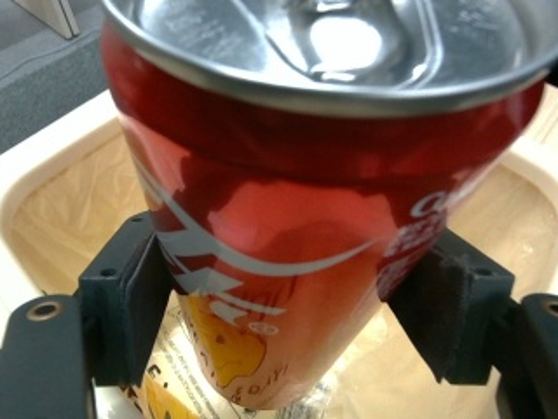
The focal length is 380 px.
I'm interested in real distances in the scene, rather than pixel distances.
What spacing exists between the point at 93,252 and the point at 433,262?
0.139 meters

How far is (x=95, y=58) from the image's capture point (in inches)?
54.13

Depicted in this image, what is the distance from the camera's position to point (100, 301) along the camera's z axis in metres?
0.067

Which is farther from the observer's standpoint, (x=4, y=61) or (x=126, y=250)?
(x=4, y=61)

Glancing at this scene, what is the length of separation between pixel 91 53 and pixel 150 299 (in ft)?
5.267

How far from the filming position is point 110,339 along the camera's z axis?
6.9 centimetres

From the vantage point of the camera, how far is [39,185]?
4.78 inches

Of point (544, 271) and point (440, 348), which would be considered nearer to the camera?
point (440, 348)

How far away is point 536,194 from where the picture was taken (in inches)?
5.67

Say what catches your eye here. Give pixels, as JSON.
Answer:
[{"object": "yellow printed wrapper", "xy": [166, 402]}, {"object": "can", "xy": [314, 217]}]

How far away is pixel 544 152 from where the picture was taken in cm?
14.0

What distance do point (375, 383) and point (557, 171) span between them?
14.8 centimetres

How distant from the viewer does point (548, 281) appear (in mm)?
122

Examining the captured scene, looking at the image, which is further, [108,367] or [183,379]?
[183,379]

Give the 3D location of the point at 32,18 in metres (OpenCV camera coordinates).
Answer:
(-1.030, -0.799, 1.489)

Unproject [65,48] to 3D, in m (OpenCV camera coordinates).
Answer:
(-0.830, -0.627, 1.398)

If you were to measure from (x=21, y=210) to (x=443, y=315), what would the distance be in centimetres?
12.4

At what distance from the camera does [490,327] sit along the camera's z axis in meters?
0.073
